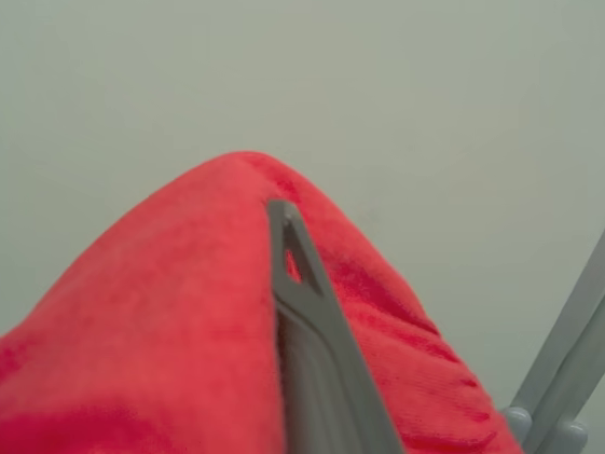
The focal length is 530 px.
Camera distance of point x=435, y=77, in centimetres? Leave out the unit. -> 52.2
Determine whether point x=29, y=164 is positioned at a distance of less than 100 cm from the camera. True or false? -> True
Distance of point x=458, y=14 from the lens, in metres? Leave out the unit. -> 0.494
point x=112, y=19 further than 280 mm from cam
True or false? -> True
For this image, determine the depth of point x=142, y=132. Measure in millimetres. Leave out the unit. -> 562
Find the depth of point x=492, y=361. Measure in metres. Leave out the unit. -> 0.652
